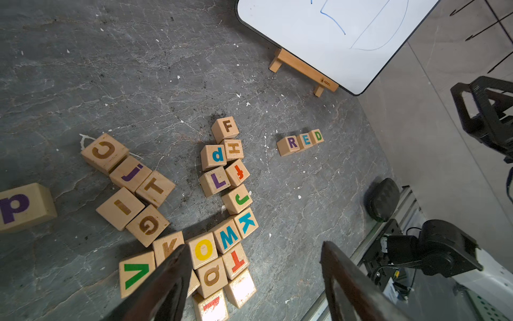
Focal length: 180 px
**I need the offset from my fingertips to the grey stone slab located at (x=111, y=87) along my own left/right, up/down and forward/back axes. Answer in m. A rough figure will do. Reply in plain English.**
My fingers reach the grey stone slab located at (x=111, y=87) once I move 0.20 m to the left, 0.05 m up and 0.19 m forward.

